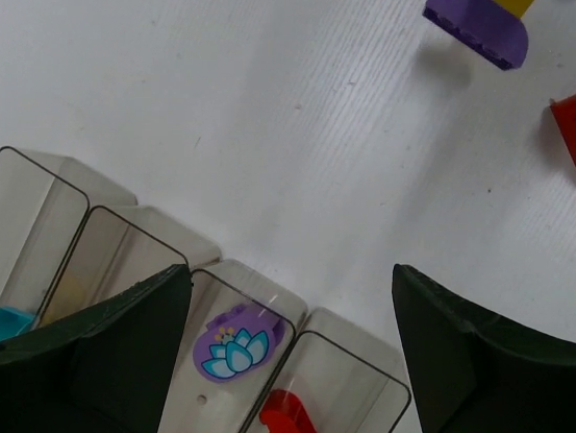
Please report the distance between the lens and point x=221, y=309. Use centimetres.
31.7 centimetres.
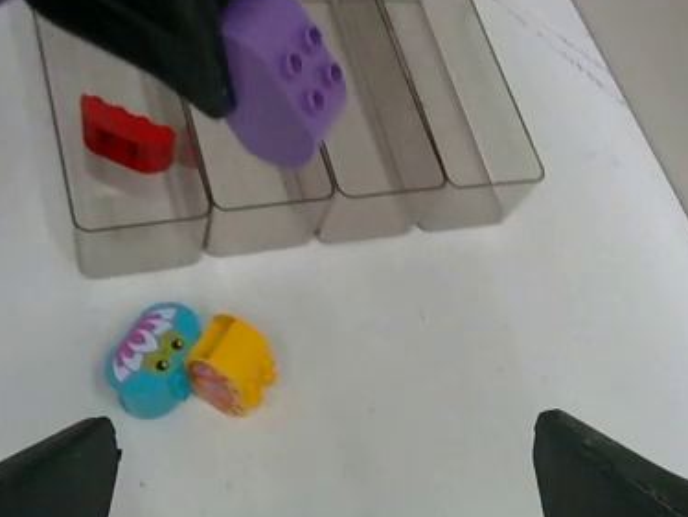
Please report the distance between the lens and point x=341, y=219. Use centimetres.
48.4 centimetres.
